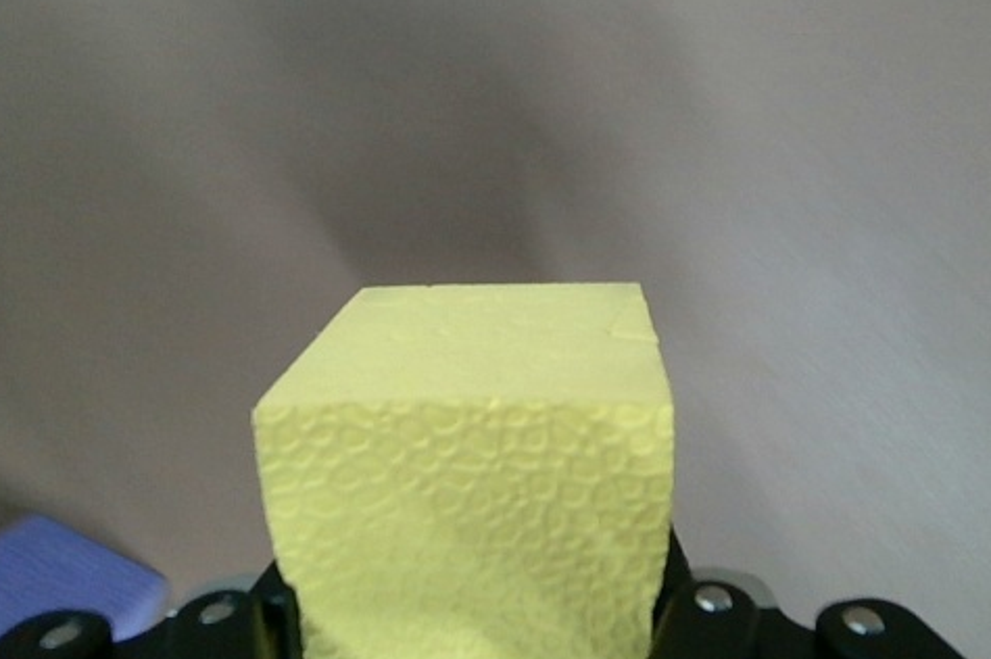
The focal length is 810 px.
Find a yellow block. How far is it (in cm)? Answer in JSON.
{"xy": [468, 441], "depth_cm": 11.0}
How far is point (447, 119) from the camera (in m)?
0.274
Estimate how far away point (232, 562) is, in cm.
30.1
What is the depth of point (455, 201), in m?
0.276
